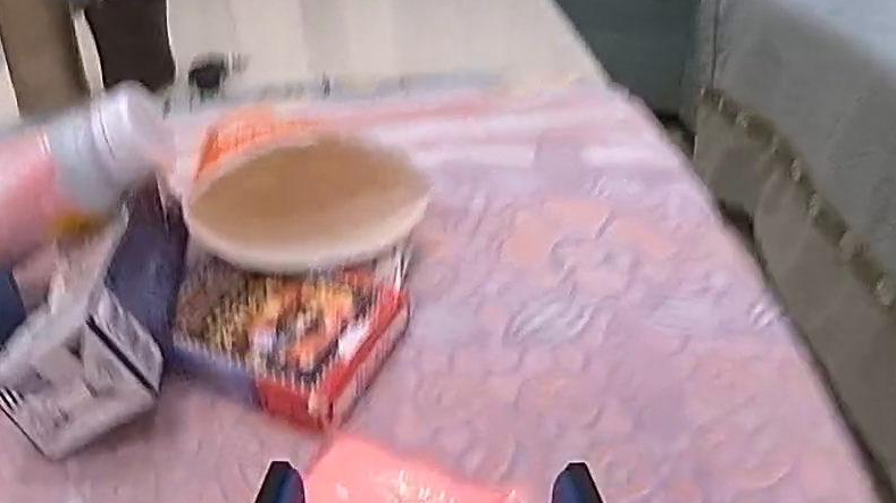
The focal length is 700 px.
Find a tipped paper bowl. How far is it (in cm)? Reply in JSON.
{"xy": [303, 206], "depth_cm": 27.0}
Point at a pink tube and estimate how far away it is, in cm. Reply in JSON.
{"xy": [24, 196], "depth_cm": 25.1}
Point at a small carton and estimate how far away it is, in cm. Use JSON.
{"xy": [82, 366], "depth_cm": 20.4}
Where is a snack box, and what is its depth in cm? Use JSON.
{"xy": [299, 326], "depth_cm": 25.0}
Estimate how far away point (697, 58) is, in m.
1.095
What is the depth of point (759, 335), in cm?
25.7
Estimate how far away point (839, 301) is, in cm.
70.0
